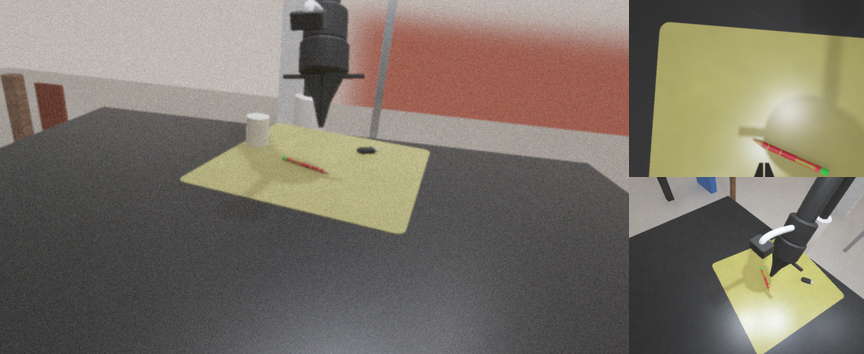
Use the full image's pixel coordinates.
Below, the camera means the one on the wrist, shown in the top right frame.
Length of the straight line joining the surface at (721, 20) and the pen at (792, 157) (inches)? About 7.6 in apart.
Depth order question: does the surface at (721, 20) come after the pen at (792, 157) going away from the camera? Yep.
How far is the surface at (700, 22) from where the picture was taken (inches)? 9.9 in from the camera.
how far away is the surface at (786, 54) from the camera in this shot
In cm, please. Roughly 22.5 cm.
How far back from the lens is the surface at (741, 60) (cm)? Roughly 23.7 cm from the viewpoint.
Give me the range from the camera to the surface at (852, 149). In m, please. It's roughly 0.200 m from the lens.
